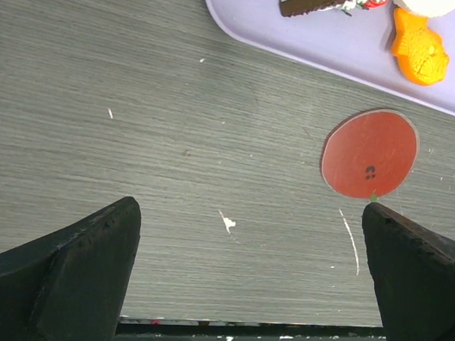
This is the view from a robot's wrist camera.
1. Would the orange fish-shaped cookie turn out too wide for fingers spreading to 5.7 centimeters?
No.
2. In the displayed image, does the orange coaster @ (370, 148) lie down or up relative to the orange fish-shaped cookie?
Down.
